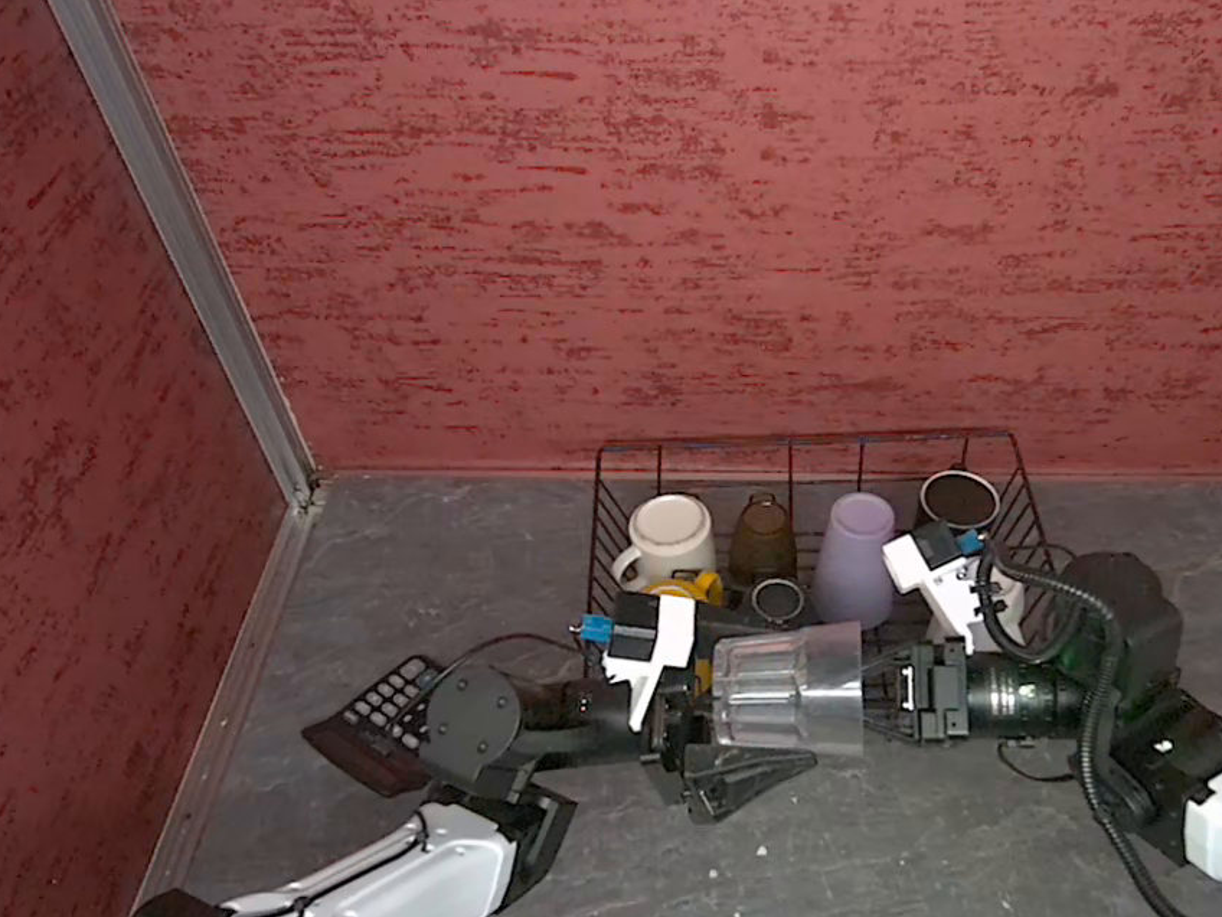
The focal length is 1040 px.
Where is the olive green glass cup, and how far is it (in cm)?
(763, 538), 105.4 cm
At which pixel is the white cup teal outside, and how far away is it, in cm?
(778, 597), 95.6 cm
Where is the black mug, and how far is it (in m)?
(967, 498), 1.064 m
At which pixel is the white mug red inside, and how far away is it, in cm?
(669, 535), 104.6 cm
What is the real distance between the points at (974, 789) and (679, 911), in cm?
30.1
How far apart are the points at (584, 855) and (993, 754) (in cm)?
42.6
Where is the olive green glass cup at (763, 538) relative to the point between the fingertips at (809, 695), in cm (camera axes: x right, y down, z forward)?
-2.5, -11.4, 39.8
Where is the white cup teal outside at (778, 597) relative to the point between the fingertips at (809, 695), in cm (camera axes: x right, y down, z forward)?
-1.2, -5.6, 29.9
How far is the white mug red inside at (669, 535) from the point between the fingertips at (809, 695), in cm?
42.4
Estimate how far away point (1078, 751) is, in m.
0.61
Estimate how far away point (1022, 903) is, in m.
0.91
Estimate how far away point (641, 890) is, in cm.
91.9
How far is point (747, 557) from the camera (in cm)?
106.5
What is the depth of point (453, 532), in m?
1.19
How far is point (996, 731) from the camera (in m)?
0.67
